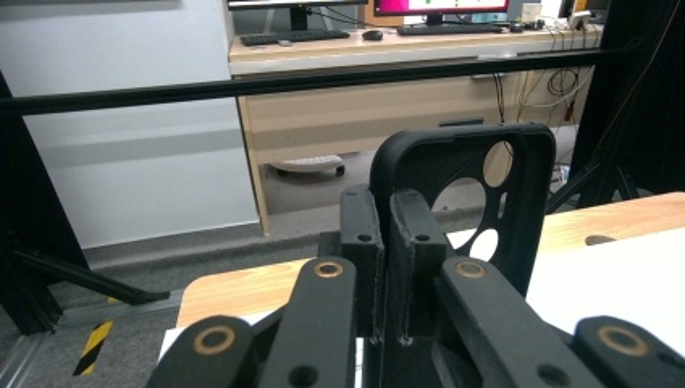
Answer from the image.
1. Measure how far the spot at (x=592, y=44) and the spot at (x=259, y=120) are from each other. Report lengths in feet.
4.6
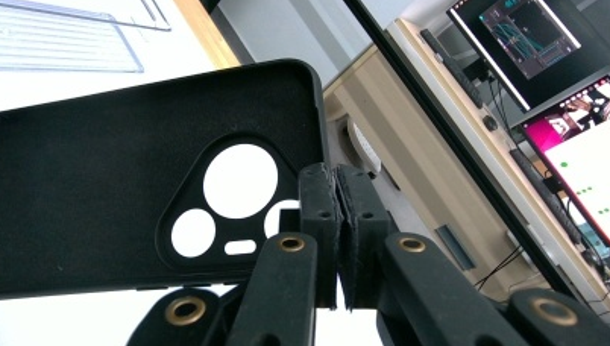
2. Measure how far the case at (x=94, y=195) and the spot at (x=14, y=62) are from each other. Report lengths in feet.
1.0
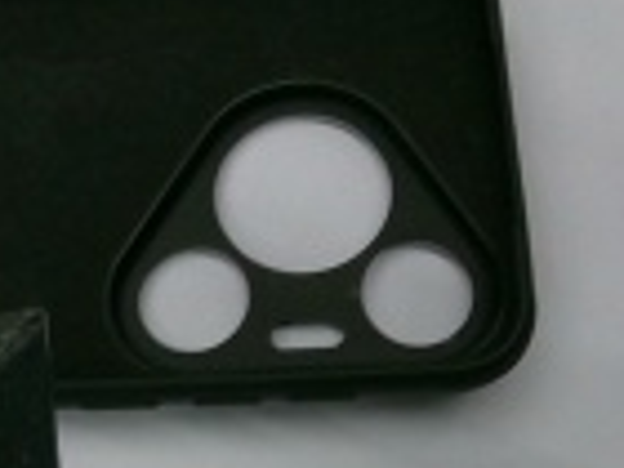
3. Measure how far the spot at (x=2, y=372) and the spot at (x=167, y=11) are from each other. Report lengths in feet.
0.3
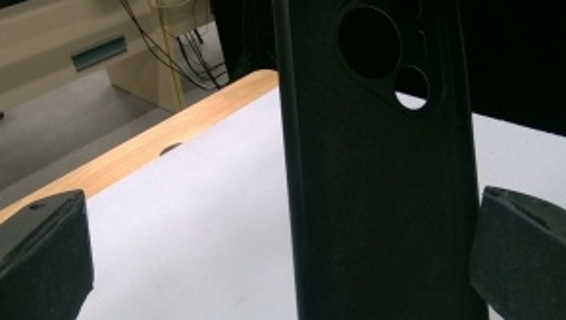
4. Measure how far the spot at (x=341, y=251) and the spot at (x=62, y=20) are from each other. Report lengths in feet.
4.8
